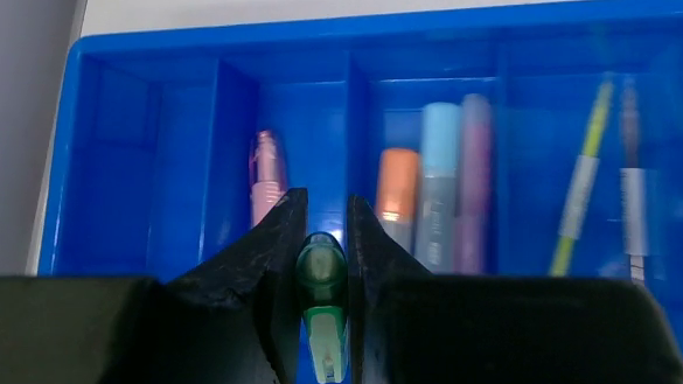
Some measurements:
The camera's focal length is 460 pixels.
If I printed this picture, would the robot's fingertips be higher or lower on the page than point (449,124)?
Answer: lower
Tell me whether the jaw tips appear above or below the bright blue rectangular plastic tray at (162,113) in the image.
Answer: below
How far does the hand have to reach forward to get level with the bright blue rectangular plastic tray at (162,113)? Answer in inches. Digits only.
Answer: 6.3
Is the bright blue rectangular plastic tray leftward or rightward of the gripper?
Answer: left
